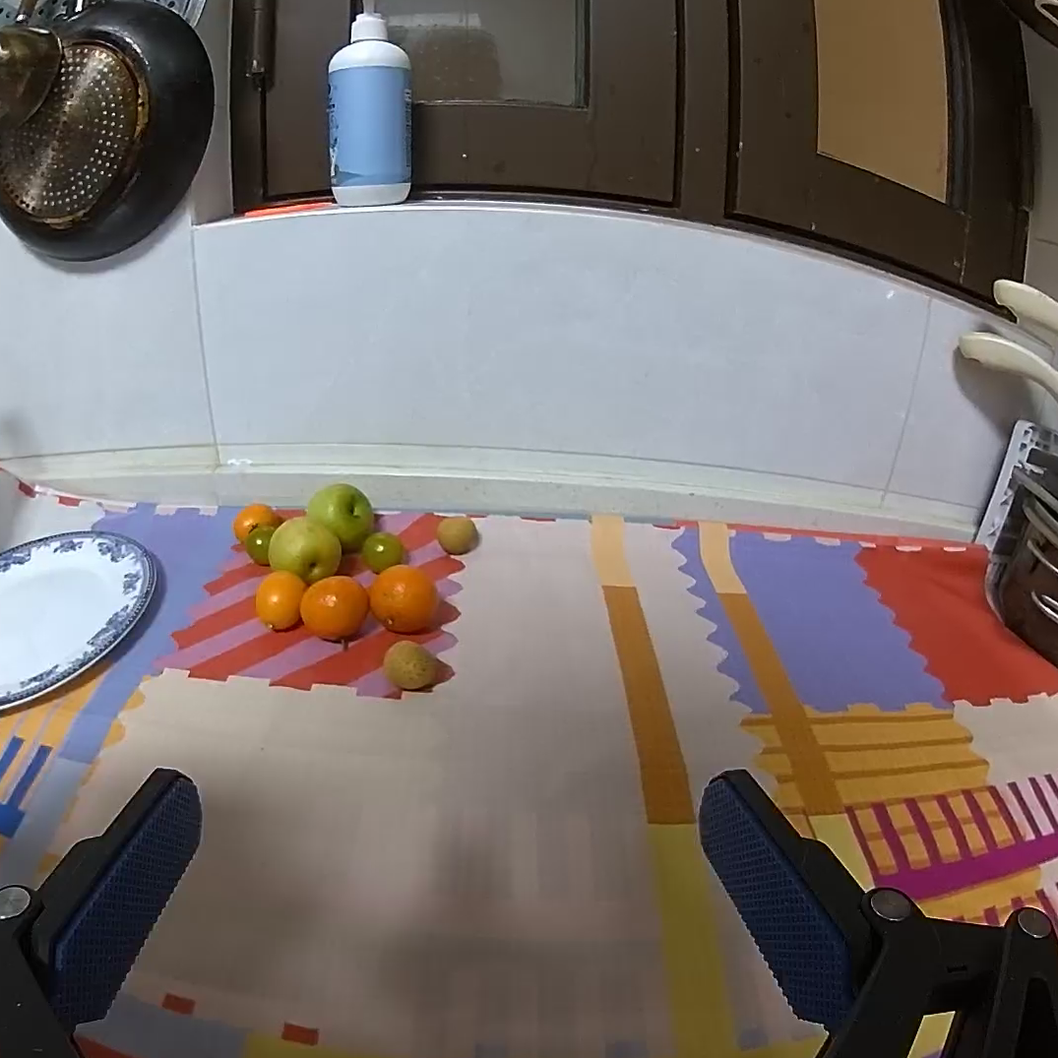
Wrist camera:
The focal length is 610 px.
1. Which side border of the image, left or right, has more space between it and the orange fruit at (335, 605)?
right
2. When the green apple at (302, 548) is dragged toward the photo's centre, which side of it trails, right or left?
left
3. Tearing strips off a print of this image starting at its bottom, which of the green apple or the soap bottle at (368, 73) is torn away first?
the green apple
